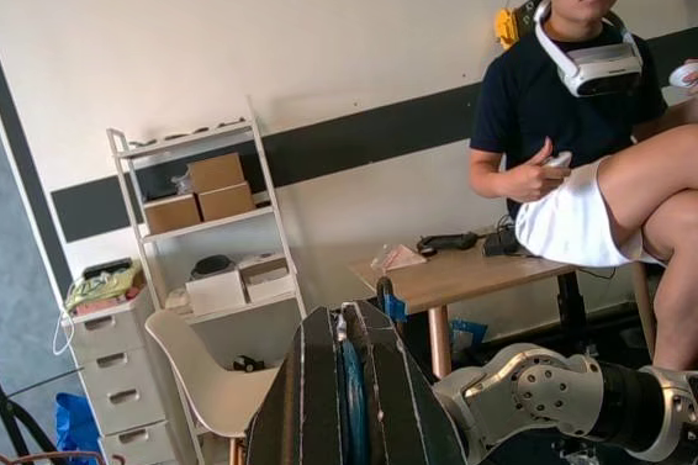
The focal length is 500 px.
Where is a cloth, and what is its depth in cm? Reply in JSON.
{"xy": [527, 106], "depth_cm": 107.5}
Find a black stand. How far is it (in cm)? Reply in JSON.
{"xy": [0, 401], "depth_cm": 80.3}
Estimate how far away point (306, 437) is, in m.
0.07
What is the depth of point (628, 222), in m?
0.96
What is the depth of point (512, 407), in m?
0.34
